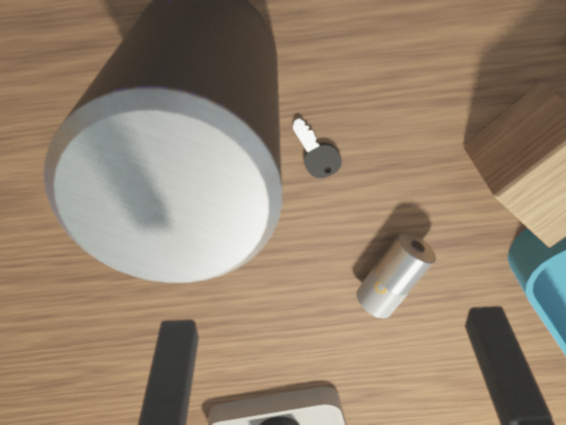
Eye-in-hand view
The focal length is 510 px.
Work out how far the block at pixel column 548, row 166 is from the camera's viewpoint. In cm, please.
22.4
Is the can at pixel column 175, row 145 farther from the camera than the battery at pixel column 395, row 274, or is it the other way around?
battery
For this image, determine the depth of the point at column 415, row 141. In cm, please.
27.1
I want to know how far the key at pixel column 317, row 152 is from the camera. In cm, please.
27.0
